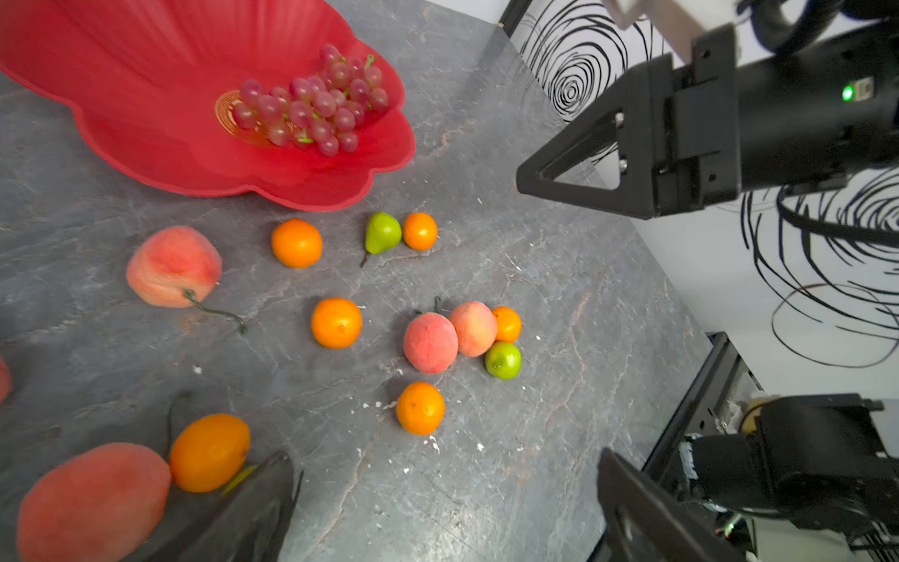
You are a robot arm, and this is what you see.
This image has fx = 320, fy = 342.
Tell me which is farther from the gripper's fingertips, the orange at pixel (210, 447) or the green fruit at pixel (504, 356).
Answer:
The green fruit
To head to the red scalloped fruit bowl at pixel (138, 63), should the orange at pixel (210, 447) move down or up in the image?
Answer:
Up
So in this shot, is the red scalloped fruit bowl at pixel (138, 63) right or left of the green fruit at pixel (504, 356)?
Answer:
Left
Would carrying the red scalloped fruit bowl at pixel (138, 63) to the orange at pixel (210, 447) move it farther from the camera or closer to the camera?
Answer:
Closer
